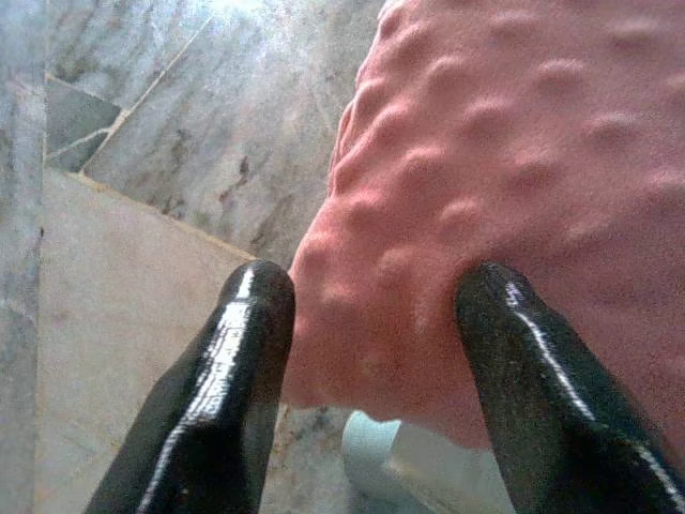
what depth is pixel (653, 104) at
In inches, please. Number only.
4.3
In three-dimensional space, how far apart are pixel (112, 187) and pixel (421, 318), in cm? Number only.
48.0
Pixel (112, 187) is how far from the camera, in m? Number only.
0.484
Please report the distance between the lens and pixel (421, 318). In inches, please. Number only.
4.2
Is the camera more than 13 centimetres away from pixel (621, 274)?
no
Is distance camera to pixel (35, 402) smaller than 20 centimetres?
no
